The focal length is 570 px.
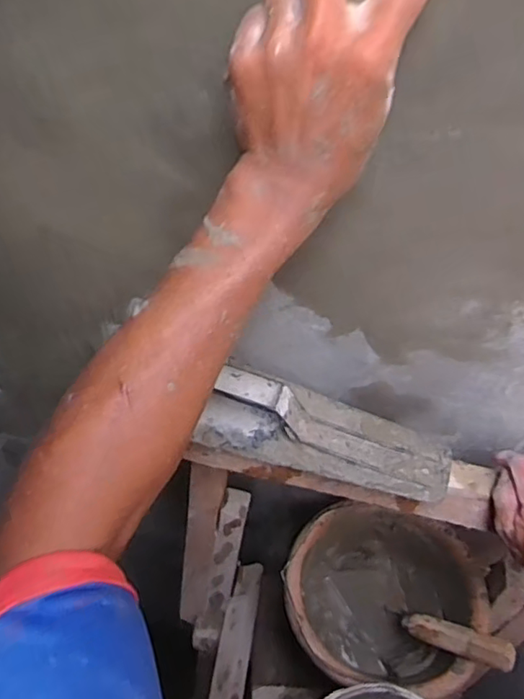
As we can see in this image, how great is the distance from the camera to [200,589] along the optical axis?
939 millimetres

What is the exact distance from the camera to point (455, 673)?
0.684 metres

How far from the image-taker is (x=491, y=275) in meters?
0.445

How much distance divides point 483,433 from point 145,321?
464mm

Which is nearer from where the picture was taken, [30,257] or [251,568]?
[30,257]

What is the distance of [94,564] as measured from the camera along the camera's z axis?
27.0 cm

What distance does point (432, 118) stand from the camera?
1.146 ft

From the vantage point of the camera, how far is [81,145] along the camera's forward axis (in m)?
0.427

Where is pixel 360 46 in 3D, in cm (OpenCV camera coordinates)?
(4.4, -13.5, 25.8)

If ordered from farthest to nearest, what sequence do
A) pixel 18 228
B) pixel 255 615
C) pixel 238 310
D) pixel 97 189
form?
pixel 255 615, pixel 18 228, pixel 97 189, pixel 238 310

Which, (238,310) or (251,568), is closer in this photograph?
(238,310)

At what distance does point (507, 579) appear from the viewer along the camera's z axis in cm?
73.4

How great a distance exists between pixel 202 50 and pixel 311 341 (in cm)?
28.6

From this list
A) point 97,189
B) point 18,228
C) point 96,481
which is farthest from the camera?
point 18,228

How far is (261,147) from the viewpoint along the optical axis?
29.8cm

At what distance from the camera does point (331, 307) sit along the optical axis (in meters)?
0.511

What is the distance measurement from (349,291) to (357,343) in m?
0.076

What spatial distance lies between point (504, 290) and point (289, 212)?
0.235 m

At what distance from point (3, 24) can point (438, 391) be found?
478 millimetres

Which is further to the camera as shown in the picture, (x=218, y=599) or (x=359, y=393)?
(x=218, y=599)

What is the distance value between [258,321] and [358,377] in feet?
0.416

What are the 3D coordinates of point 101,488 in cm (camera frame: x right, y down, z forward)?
(-7.8, 6.8, 27.8)

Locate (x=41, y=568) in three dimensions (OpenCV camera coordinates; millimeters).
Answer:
(-102, 101, 263)
